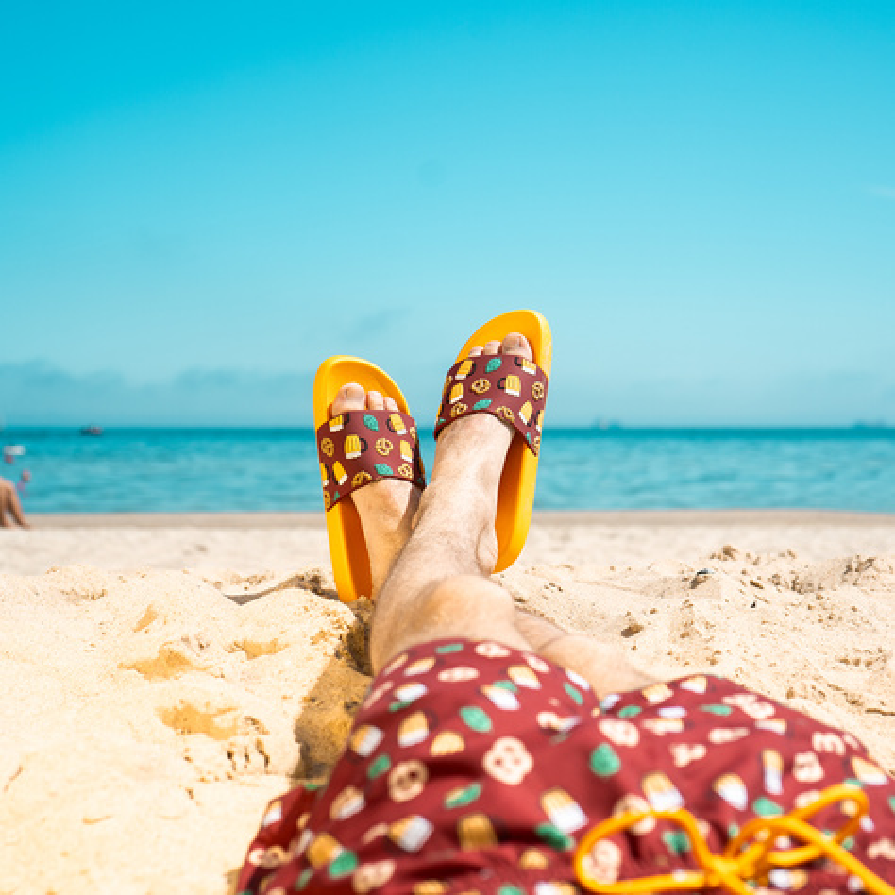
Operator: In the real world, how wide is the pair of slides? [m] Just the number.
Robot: 0.259
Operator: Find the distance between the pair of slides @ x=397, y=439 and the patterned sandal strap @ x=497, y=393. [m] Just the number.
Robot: 0.109
